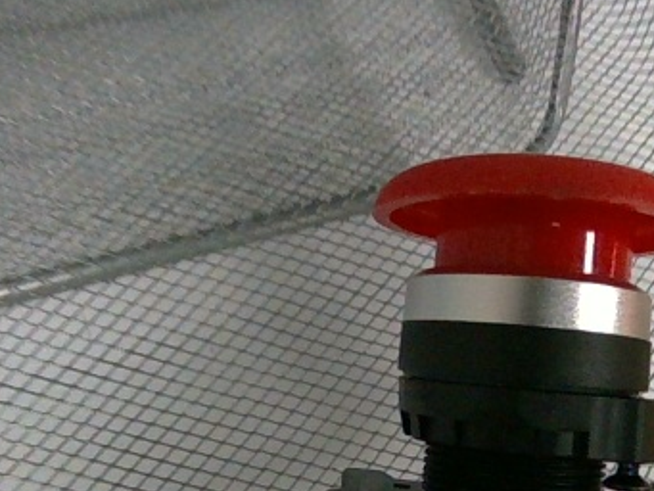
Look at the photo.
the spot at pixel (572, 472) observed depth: 3.0 inches
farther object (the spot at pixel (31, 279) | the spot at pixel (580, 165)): the spot at pixel (31, 279)
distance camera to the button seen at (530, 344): 3.0 inches
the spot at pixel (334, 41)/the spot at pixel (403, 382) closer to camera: the spot at pixel (403, 382)
